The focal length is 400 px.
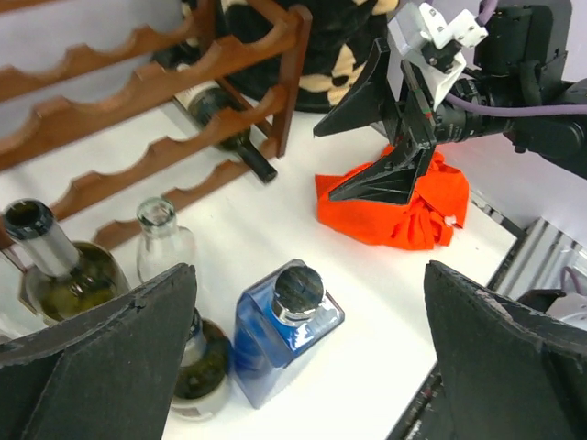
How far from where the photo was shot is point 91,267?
1.140ft

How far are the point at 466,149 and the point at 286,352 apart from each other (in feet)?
2.071

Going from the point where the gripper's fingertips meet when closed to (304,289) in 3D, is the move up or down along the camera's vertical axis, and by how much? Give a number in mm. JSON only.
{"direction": "down", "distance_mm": 25}

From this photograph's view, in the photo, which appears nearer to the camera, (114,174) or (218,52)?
(218,52)

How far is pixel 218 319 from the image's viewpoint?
0.544 m

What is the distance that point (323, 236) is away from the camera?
63.7cm

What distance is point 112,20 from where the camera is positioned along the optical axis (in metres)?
0.648

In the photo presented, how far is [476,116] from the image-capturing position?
35.1cm

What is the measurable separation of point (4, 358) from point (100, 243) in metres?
0.520

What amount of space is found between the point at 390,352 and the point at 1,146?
19.96 inches

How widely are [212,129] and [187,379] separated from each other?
1.085ft

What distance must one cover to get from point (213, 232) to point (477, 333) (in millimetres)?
543

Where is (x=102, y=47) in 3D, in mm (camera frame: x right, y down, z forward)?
(-312, -284, 662)

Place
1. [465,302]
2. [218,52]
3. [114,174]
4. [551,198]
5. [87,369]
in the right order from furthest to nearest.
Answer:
1. [551,198]
2. [114,174]
3. [218,52]
4. [465,302]
5. [87,369]

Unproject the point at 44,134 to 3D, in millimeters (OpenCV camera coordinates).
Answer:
(-225, -78, 368)

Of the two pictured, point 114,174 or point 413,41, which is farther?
point 114,174

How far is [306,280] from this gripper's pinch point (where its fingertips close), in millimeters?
108

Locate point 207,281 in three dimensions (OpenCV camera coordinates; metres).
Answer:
(-0.121, 0.088, 0.569)

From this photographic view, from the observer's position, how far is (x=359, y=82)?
0.397 m

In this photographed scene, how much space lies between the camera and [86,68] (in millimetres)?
573

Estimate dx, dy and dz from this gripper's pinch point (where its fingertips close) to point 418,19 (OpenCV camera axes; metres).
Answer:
(0.087, -0.167, 0.138)

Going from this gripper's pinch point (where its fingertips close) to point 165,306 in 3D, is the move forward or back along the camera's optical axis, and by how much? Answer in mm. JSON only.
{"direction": "back", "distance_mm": 31}

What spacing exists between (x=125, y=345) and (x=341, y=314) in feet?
0.687

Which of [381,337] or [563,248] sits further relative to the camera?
[563,248]

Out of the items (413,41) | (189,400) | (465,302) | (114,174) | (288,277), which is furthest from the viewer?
(114,174)

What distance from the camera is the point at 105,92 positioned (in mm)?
716

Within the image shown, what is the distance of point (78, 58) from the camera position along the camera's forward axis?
0.558 meters
